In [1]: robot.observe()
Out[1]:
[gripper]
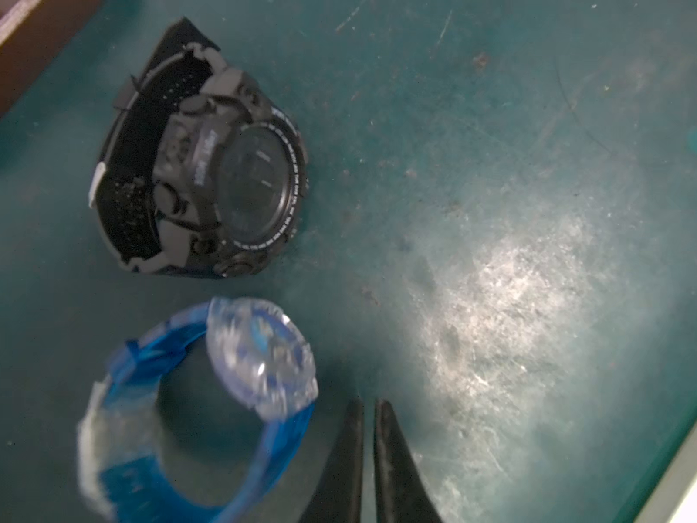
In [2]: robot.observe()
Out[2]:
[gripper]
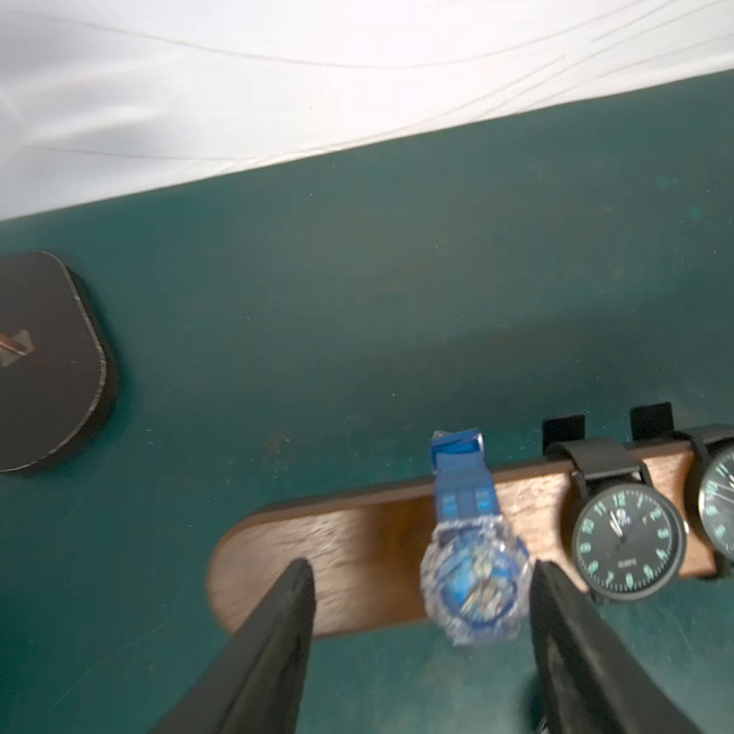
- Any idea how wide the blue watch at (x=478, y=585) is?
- That'd be about 3.0 cm.
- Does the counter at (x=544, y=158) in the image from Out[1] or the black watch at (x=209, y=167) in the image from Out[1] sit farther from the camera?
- That would be the counter.
